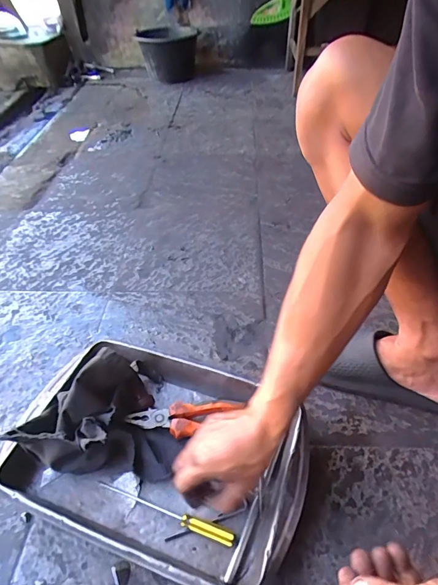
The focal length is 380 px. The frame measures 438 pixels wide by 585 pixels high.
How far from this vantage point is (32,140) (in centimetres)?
132.9

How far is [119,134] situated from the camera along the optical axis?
1267 millimetres

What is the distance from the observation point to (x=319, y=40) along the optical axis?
1.520 m

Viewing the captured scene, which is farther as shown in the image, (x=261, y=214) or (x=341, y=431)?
(x=261, y=214)

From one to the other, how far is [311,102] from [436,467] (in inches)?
18.68

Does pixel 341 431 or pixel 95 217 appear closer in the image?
pixel 341 431

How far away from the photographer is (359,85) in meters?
0.405

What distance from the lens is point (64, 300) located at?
28.57 inches

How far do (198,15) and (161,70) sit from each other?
0.418m

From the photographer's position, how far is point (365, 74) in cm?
40.2

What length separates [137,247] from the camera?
0.838m

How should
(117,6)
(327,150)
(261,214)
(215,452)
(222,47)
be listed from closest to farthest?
1. (215,452)
2. (327,150)
3. (261,214)
4. (117,6)
5. (222,47)

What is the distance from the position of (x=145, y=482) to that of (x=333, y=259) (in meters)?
0.356

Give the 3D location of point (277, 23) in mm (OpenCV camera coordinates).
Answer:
(256, -1174, 1675)

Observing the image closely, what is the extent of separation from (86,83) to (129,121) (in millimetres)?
467

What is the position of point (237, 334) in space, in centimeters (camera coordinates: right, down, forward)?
(3.2, 7.2, 65.7)

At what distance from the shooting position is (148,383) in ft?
1.942

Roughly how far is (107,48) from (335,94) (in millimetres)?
1706

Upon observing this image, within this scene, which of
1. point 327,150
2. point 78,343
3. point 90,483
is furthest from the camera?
point 78,343

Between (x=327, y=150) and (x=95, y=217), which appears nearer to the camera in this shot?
(x=327, y=150)

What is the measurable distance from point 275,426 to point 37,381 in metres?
0.395

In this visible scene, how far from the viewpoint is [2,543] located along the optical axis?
1.462ft

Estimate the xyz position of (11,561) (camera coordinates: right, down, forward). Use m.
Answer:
(-0.235, 0.303, 0.433)
